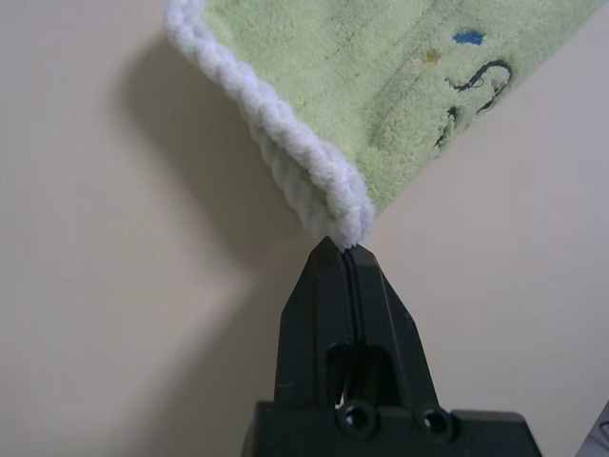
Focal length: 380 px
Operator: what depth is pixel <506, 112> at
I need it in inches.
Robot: 6.2 in.
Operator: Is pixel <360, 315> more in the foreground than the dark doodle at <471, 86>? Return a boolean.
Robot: True
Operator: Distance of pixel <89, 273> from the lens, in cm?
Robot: 12.8 cm.
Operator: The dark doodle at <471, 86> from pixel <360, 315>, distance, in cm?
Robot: 8.5 cm.
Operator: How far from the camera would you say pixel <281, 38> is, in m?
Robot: 0.121 m.
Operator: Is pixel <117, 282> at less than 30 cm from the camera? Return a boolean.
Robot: True
